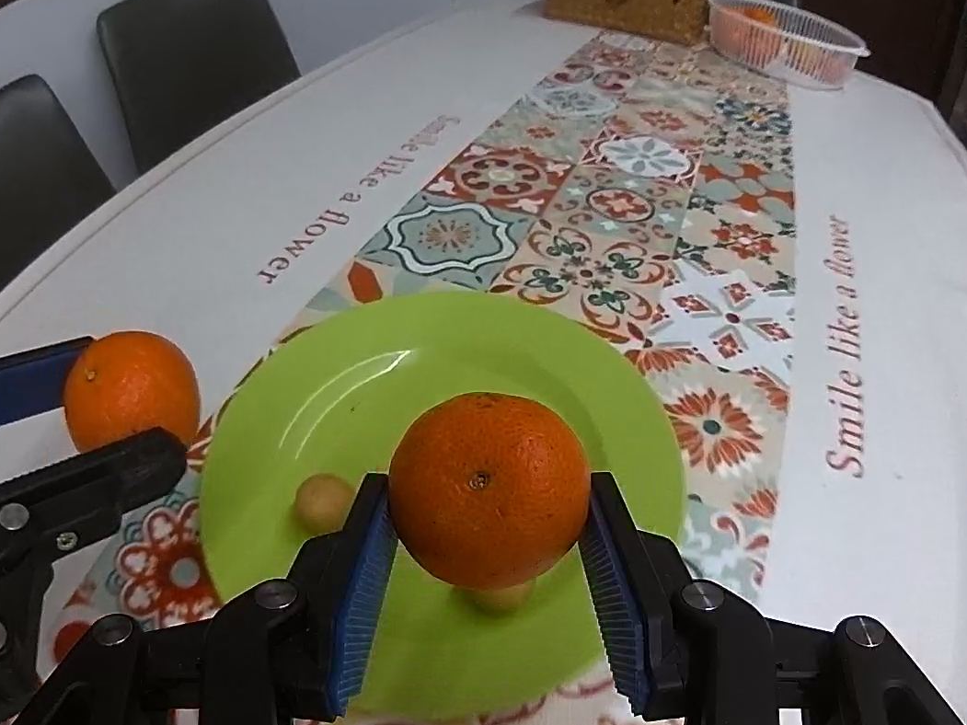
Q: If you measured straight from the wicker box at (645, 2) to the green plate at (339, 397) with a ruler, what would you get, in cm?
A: About 76.6 cm, straight-line.
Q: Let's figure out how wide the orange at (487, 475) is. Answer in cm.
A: Something like 3.9 cm.
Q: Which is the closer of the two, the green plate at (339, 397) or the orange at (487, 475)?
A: The orange sits closer.
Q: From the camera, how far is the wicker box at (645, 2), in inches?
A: 28.8 in, roughly.
